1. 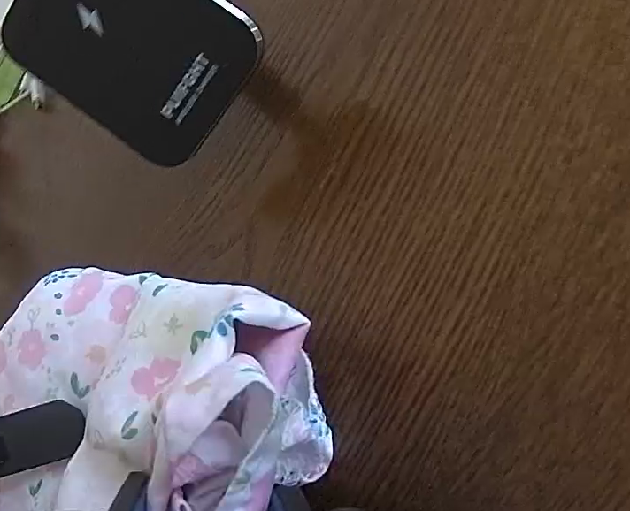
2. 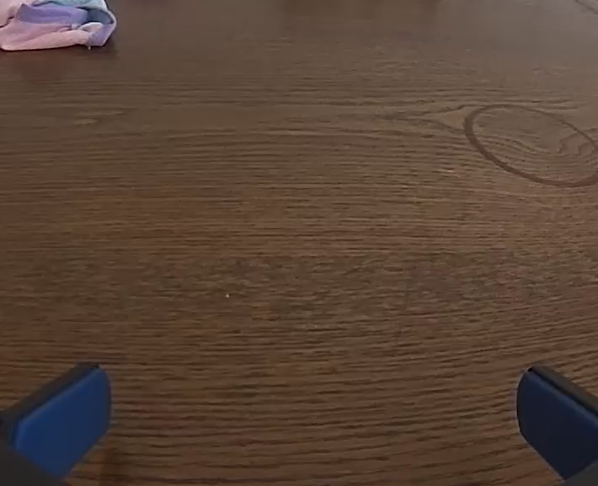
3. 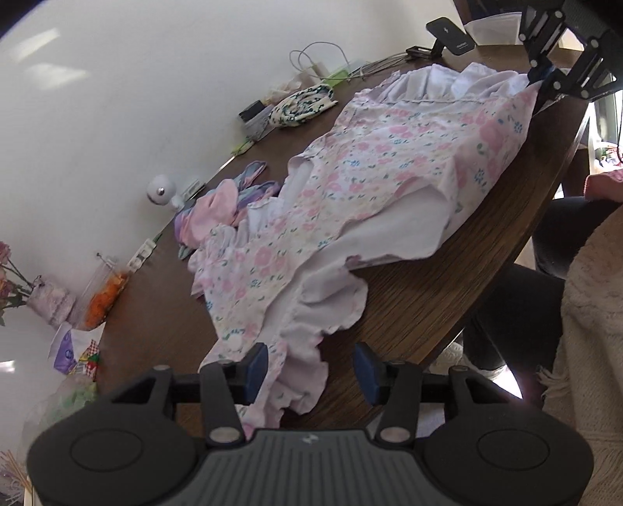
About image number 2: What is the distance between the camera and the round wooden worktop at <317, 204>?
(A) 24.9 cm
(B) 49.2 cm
(A) 24.9 cm
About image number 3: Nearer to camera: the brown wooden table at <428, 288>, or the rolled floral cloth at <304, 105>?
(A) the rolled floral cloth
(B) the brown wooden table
(B) the brown wooden table
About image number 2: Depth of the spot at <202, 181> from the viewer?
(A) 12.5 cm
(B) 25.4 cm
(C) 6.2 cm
(B) 25.4 cm
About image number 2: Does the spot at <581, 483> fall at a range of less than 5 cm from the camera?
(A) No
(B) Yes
(A) No
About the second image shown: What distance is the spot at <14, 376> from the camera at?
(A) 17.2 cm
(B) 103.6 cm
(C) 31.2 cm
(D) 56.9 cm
(A) 17.2 cm
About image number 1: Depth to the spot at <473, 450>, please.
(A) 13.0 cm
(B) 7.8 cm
(A) 13.0 cm
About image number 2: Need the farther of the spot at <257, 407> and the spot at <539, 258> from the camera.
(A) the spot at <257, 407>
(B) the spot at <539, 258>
(B) the spot at <539, 258>
